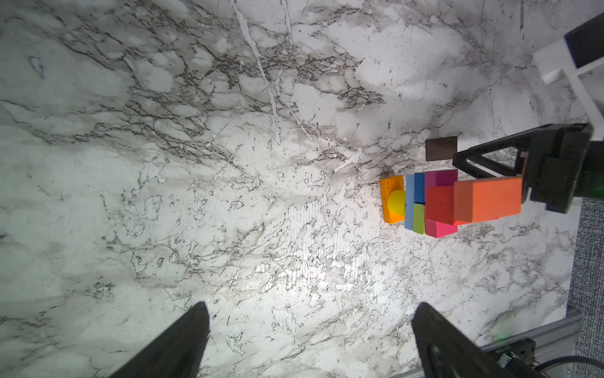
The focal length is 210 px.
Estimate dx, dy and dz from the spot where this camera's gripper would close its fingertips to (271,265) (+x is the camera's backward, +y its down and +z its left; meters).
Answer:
(-0.156, 0.028, 0.046)

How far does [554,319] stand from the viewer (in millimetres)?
484

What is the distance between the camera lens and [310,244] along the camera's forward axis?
26.4 centimetres

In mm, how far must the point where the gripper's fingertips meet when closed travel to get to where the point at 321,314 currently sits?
209

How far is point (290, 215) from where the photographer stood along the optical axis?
0.828 feet

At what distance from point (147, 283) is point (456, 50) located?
48.5 cm

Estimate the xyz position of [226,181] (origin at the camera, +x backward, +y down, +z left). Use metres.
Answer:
(-0.225, -0.012, 0.091)

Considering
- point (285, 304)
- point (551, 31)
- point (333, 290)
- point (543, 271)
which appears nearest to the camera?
point (285, 304)

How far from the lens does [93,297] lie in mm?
196

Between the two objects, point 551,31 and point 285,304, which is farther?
point 551,31

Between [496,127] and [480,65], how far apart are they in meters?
0.101

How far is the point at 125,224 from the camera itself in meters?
0.199

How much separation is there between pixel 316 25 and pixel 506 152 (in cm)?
38.1

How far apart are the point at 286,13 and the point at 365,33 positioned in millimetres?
100

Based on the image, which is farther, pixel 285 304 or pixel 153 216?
pixel 285 304

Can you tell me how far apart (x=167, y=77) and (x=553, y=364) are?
0.761 m

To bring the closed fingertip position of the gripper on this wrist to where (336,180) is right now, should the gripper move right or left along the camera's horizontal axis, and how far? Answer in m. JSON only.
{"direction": "right", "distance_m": 0.034}

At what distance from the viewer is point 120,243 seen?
0.199 m

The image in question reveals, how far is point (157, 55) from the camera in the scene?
19.6cm

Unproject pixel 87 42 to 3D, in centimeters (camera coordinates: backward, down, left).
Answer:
(-18.0, -12.0, 19.0)

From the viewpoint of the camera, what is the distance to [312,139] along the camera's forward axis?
25.3cm

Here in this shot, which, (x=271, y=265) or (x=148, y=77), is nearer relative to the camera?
(x=148, y=77)

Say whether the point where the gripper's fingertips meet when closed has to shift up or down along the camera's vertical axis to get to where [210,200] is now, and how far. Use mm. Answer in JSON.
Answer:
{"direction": "up", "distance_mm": 45}

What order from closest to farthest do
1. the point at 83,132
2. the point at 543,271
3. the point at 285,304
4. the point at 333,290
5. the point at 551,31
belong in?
the point at 83,132 → the point at 285,304 → the point at 333,290 → the point at 551,31 → the point at 543,271

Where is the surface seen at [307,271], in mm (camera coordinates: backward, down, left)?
(-266, 91, 4)

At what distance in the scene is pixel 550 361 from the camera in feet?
1.330

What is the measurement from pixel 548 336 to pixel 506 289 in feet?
0.698
